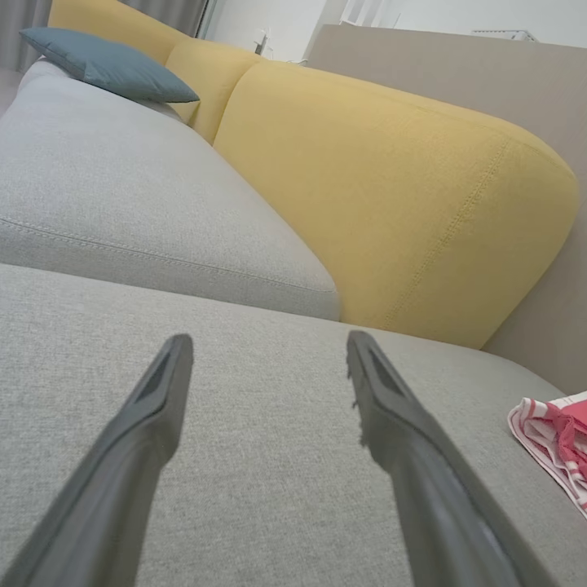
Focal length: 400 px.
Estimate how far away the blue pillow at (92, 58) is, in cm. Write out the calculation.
Real span ≈ 65.9 cm
Opposite edges: (22, 30), (198, 101)
Apparent span = √((198 - 22)² + (101 - 30)²) = 190 px
Distance = focal length · real span / apparent span = 400 · 65.9 / 190 = 138.7 cm
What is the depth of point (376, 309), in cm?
67.3
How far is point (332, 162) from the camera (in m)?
0.826
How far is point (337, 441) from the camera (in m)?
0.248
